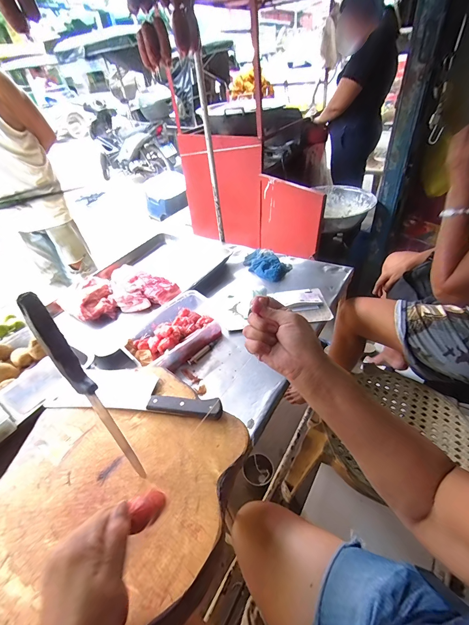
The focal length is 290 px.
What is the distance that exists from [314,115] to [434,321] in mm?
1694

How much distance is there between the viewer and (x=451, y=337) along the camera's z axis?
0.745 meters

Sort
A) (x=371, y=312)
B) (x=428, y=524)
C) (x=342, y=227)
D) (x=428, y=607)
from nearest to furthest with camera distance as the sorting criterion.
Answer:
1. (x=428, y=524)
2. (x=428, y=607)
3. (x=371, y=312)
4. (x=342, y=227)

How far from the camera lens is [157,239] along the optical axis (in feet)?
3.875

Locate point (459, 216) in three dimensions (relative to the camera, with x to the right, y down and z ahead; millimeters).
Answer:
(513, -219, 664)

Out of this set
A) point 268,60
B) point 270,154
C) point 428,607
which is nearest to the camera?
point 428,607

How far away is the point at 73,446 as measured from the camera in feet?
1.651

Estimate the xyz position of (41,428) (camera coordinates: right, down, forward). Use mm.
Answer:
(-354, 212, 533)

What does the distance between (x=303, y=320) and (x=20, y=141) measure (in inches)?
62.25

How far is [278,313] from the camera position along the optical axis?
39.0 centimetres

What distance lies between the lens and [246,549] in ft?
1.792

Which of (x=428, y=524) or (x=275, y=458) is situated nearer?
(x=428, y=524)

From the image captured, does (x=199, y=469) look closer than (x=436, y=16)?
Yes

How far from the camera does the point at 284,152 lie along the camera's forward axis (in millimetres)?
1703

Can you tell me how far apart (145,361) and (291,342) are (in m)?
0.421

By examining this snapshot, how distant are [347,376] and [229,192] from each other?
1.672 meters

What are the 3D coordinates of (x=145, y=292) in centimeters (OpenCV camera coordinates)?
(-28.2, -6.3, 91.6)

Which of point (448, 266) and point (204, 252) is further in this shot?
point (204, 252)

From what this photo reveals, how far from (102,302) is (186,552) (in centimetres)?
71.2

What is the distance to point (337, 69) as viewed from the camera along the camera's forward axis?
180.0 cm

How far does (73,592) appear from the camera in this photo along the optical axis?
0.222 m

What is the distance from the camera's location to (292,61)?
2.027 metres

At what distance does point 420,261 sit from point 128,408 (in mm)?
984
